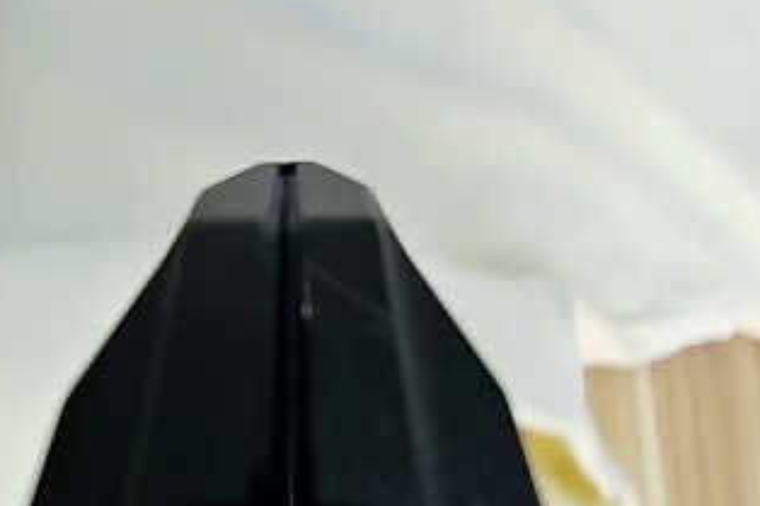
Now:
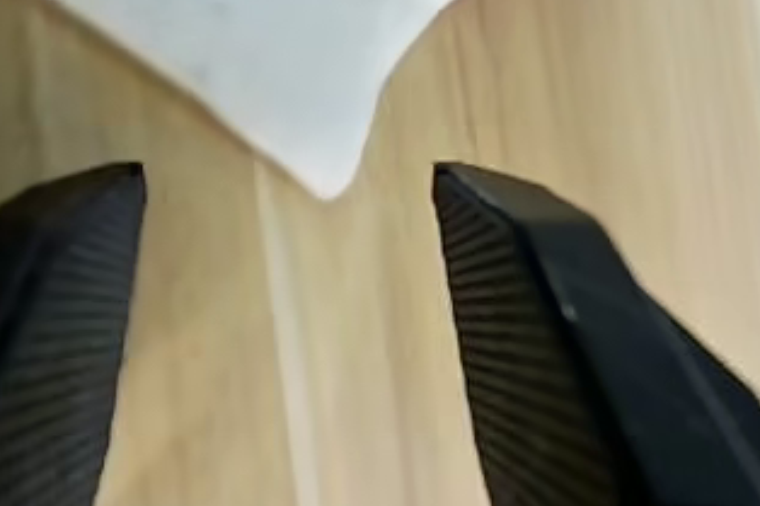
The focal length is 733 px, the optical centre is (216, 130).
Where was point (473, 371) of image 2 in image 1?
on the gripper
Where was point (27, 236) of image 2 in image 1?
on the gripper
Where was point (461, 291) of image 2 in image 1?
on the gripper
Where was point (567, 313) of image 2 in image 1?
on the gripper
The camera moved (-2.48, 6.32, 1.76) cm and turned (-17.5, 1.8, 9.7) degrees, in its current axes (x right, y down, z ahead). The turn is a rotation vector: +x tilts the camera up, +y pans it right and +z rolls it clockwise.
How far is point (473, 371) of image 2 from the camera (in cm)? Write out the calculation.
Same point in image 1: it moves with the camera, so can't triangulate
Depth by eye ≈ 8.5 cm
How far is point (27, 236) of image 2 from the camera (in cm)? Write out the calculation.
Same point in image 1: it moves with the camera, so can't triangulate
Depth by eye ≈ 7.2 cm
